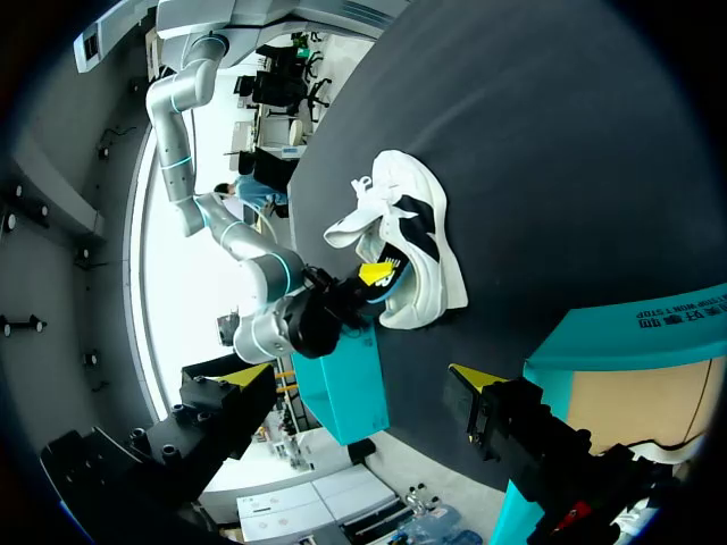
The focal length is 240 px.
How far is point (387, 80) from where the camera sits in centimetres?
37.9

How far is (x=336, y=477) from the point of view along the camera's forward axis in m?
2.347

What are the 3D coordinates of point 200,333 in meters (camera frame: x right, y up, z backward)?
(-2.091, -0.715, -2.560)

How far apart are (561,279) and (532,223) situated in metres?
0.072

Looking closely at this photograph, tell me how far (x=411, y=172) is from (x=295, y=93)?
114.75 inches

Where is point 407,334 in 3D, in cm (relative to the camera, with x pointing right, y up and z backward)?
(8.7, -10.6, -44.1)

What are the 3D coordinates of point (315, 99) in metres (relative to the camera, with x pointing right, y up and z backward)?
(-0.590, 2.294, -2.409)

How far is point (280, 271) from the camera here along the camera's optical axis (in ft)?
1.099

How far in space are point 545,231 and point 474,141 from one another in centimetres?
15.4

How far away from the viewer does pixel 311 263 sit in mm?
897

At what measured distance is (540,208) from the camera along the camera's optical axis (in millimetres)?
204

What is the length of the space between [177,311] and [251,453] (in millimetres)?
2291

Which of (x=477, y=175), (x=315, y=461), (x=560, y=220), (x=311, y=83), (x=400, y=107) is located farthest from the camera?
(x=311, y=83)

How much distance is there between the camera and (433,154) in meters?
0.330

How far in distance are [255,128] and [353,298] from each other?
4.026 m

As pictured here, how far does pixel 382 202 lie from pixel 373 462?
3.192m

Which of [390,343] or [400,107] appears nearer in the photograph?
[400,107]

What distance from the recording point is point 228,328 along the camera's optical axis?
95.29 inches

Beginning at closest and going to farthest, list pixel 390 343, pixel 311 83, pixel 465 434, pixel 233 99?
pixel 465 434 < pixel 390 343 < pixel 311 83 < pixel 233 99

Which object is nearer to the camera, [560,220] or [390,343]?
[560,220]

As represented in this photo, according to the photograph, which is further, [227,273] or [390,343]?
[227,273]

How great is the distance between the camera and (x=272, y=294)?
32.9 cm

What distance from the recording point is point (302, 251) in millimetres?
988
